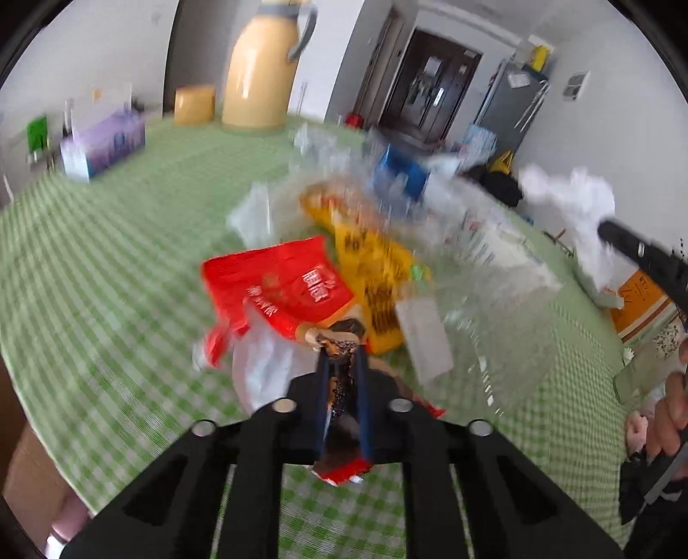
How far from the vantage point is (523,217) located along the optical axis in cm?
165.3

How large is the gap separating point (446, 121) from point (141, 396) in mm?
5023

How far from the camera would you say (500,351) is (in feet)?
0.700

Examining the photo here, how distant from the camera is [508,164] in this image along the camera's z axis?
219.5 centimetres

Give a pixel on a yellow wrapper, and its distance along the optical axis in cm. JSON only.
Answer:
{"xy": [374, 267], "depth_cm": 17.4}

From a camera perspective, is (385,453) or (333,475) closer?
(385,453)

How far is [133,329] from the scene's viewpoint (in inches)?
5.30

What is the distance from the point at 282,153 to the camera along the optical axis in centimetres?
36.1

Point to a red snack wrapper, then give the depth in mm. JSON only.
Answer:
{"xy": [280, 280], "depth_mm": 142}

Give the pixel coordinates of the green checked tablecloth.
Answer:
[108, 258]

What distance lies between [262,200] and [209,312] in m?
0.103

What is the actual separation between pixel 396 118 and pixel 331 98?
2.305 m

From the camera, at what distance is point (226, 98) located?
0.371m

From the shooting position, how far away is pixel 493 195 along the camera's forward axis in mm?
1526

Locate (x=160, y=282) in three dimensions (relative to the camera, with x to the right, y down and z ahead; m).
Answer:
(-0.134, -0.005, 0.163)

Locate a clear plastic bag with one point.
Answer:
[486, 327]

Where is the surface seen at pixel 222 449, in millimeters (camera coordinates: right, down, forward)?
(-35, 47, 62)

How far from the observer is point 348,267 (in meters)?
0.178

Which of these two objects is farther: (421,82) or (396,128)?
(396,128)

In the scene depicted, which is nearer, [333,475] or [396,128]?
[333,475]

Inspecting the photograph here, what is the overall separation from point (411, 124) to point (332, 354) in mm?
4999
